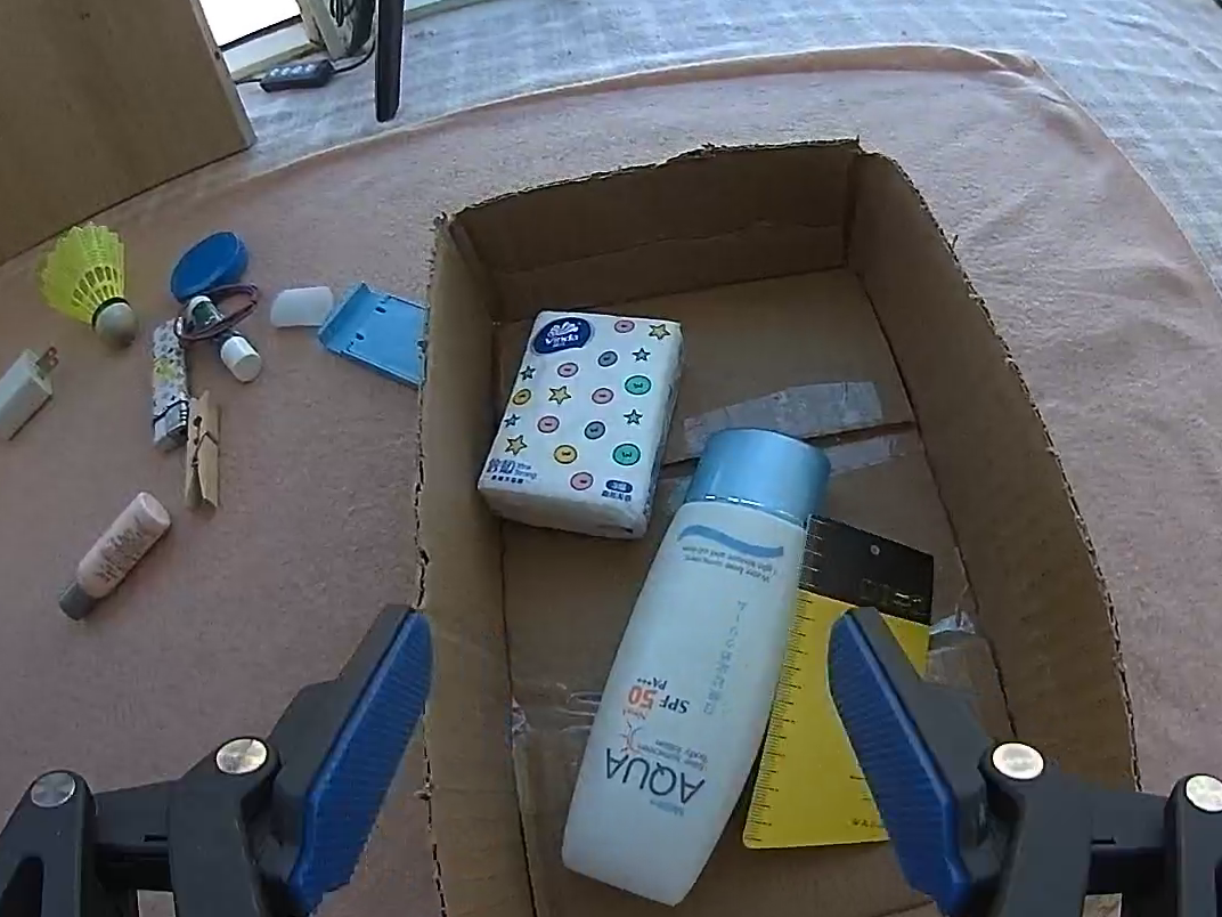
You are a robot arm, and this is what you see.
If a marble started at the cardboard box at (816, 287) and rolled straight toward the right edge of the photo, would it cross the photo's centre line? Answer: no
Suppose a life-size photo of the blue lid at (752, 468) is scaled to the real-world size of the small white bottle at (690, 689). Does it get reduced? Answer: no
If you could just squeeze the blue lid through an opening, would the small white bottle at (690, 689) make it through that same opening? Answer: no
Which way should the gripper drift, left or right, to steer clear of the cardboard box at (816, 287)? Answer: left
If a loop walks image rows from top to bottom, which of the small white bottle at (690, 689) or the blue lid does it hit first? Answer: the blue lid
